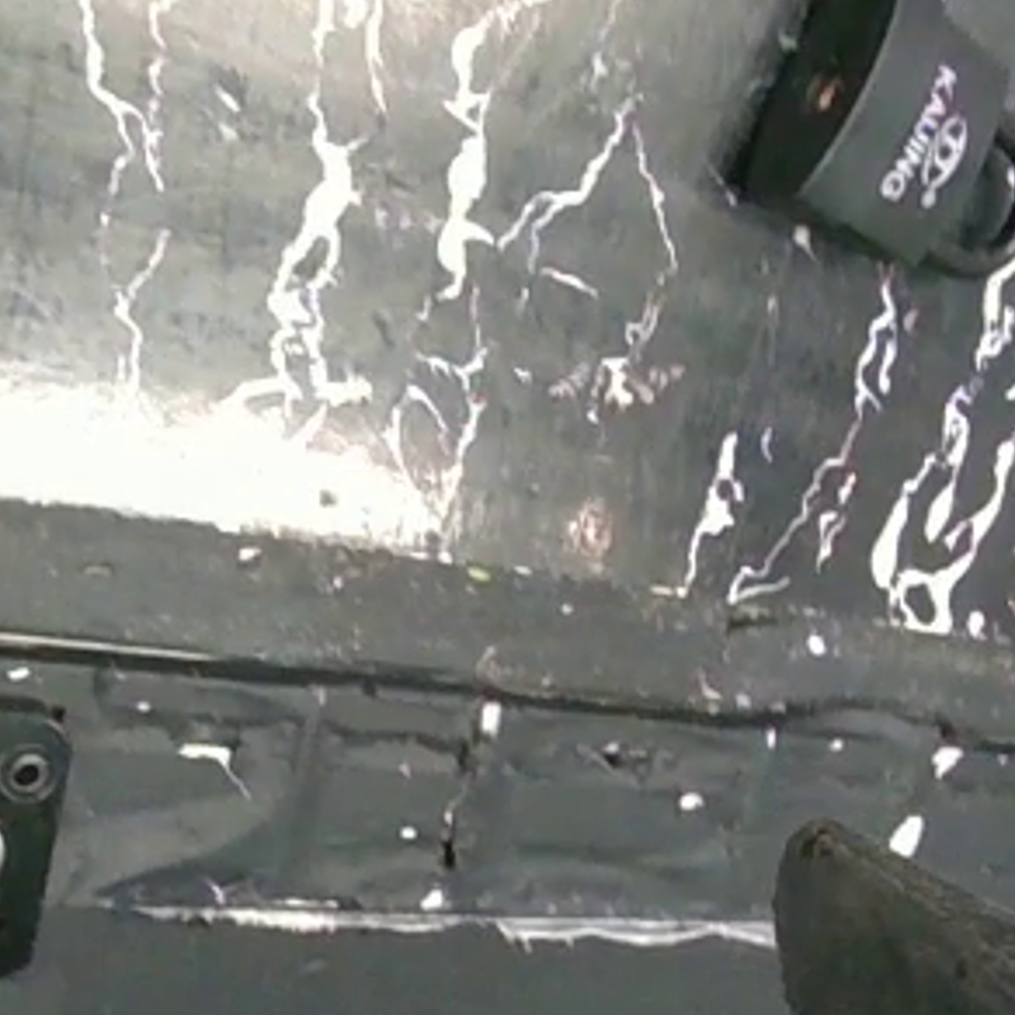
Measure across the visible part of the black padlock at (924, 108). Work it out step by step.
Physical span ≈ 5.2 cm
Endpoints: (867, 244), (959, 29)
Span in the image = √((959 − 867)² + (244 − 29)²) = 234 px
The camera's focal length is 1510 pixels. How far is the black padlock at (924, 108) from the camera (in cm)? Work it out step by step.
Distance = focal length × physical span / span in the image = 1510 × 5.2 / 234 = 33.6 cm
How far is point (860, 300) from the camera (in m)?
0.397
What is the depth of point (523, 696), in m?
0.408
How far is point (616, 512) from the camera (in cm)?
39.2
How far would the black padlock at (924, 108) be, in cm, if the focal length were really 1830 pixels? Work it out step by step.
Distance = focal length × physical span / span in the image = 1830 × 5.2 / 234 = 40.7 cm
